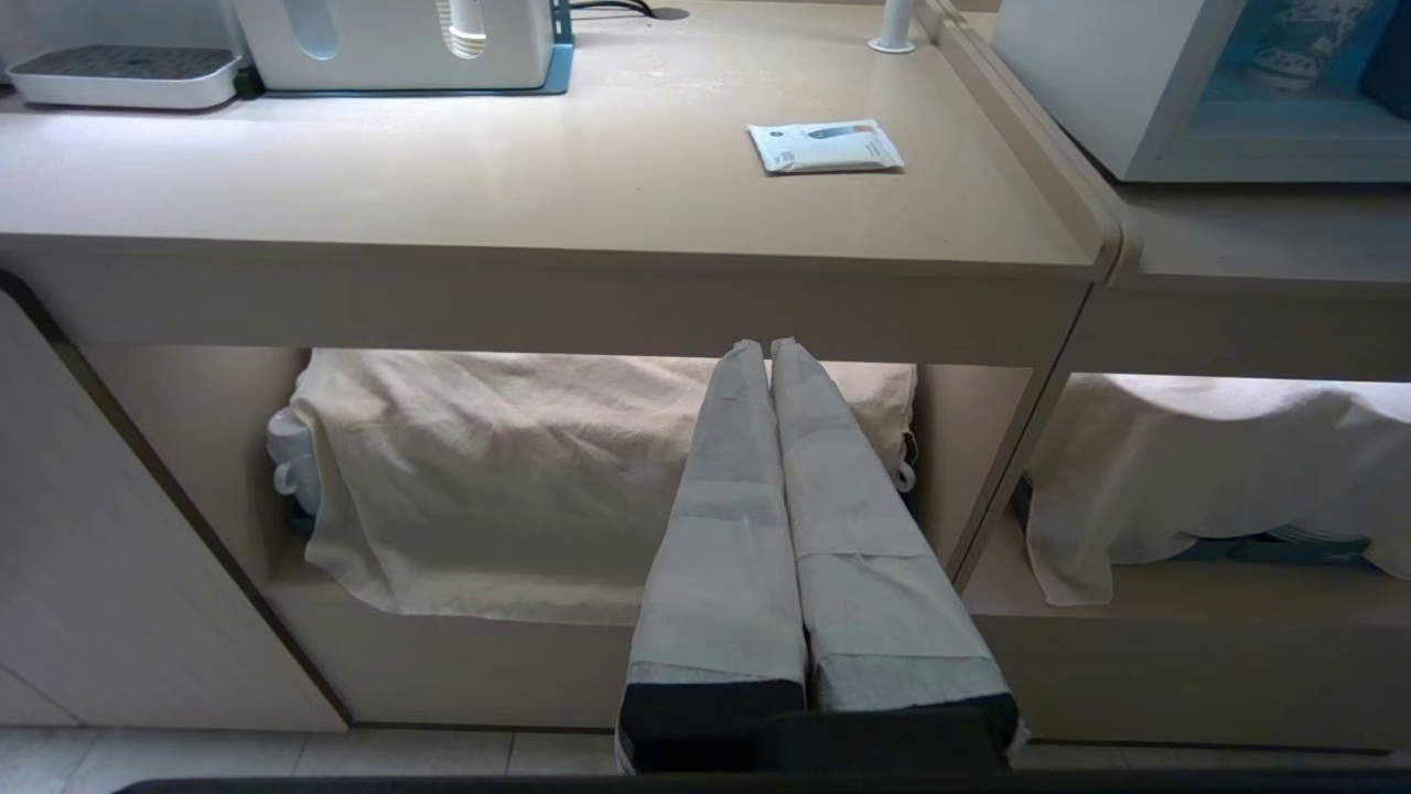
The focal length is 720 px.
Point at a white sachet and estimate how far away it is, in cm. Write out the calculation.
Location: (844, 145)
Endpoints: (758, 150), (892, 143)
Span in pixels = sqrt((892 - 758)^2 + (150 - 143)^2) = 134 px
Physical span: about 12.3 cm
Distance = focal length * physical span / span in pixels = 720 * 12.3 / 134 = 66.1 cm
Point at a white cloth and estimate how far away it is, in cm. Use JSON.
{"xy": [1177, 459], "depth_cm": 82.2}
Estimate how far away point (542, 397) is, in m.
0.867
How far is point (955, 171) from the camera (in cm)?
63.1
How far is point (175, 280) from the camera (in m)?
0.553
